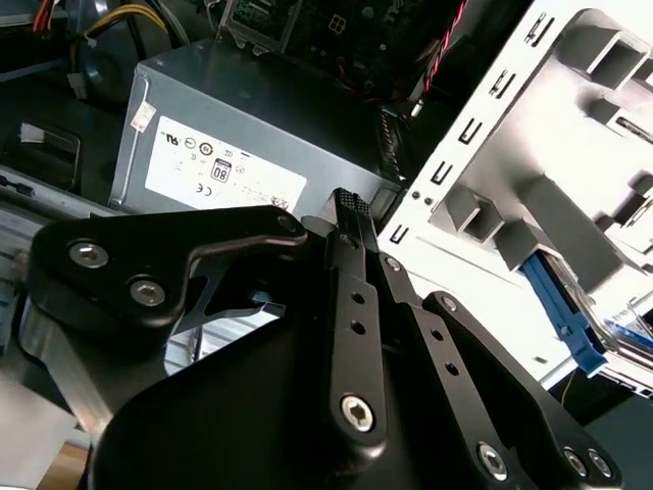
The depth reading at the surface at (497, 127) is 34.1 cm.
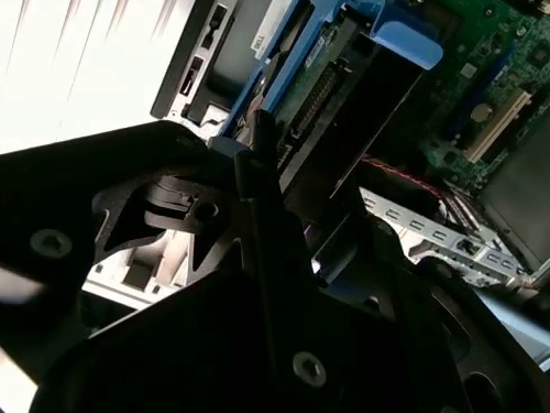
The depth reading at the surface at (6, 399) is 6.7 cm.
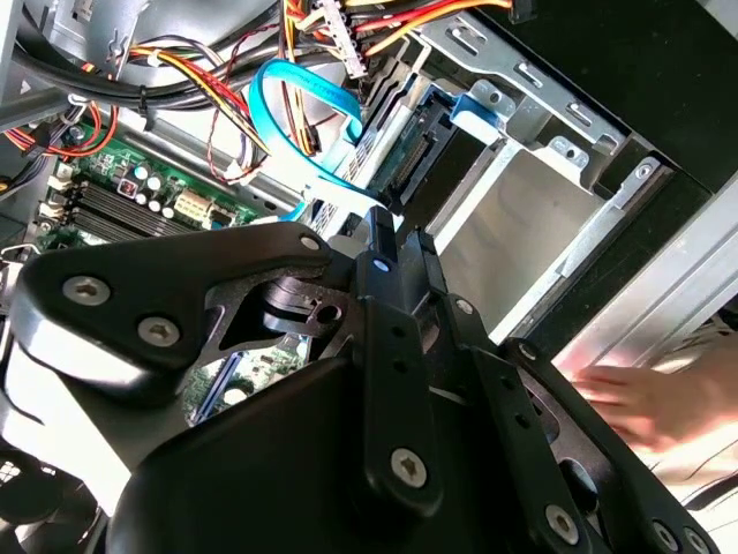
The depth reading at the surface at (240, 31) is 26.8 cm.
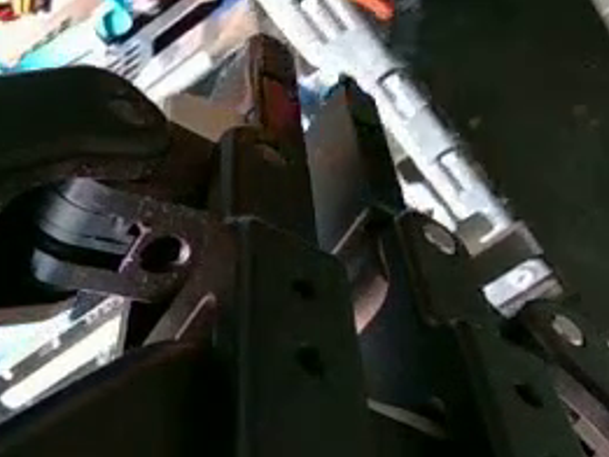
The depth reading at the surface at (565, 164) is 18.8 cm.
